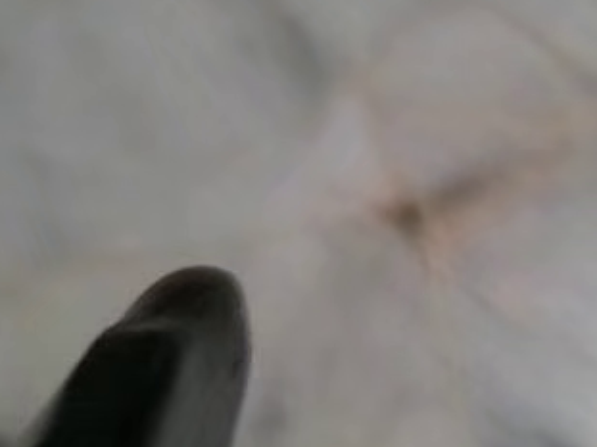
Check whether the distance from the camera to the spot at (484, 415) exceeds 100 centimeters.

Nope.

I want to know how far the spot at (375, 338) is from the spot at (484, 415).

11.6 centimeters.

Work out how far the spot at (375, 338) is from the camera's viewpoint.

68.9 centimeters.

